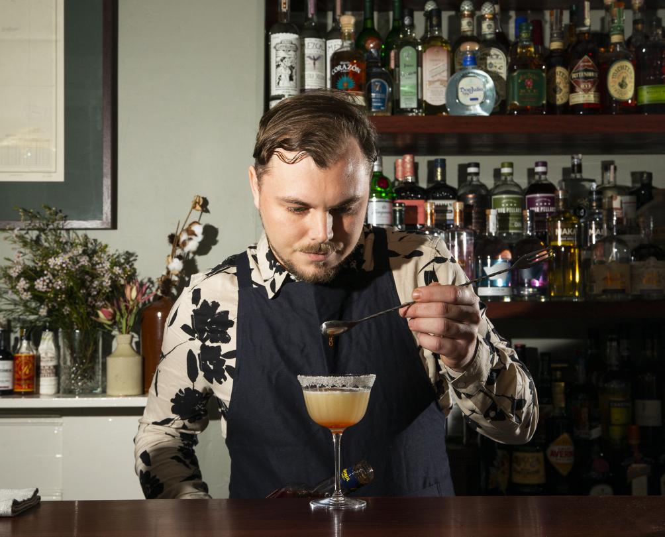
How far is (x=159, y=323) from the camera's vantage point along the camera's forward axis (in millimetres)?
2037

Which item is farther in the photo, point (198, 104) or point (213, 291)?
point (198, 104)

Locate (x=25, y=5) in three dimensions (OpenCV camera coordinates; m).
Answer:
(-0.92, -0.79, 2.21)

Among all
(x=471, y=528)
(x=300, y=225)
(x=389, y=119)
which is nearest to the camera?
(x=471, y=528)

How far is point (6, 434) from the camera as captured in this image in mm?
2070

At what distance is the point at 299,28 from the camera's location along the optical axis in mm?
2227

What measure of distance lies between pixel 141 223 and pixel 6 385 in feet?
1.94

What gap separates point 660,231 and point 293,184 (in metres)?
1.42

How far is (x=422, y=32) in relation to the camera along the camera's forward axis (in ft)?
7.48

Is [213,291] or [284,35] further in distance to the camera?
[284,35]

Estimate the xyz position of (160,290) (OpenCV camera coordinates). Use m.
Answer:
(-0.48, 0.06, 2.06)

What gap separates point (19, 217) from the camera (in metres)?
2.20

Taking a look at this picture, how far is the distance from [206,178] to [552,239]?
3.37 ft

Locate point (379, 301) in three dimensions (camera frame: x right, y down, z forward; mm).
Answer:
(87, 62, 1374)

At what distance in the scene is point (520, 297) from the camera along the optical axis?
2.09 metres

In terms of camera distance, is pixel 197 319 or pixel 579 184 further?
pixel 579 184

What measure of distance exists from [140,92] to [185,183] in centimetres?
31

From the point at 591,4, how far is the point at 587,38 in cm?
24

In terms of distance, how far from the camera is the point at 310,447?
1268mm

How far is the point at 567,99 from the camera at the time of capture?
6.93 feet

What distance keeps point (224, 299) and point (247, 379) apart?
0.58ft

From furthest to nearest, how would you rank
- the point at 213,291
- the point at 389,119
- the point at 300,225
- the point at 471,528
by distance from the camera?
the point at 389,119
the point at 213,291
the point at 300,225
the point at 471,528

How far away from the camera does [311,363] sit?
51.8 inches
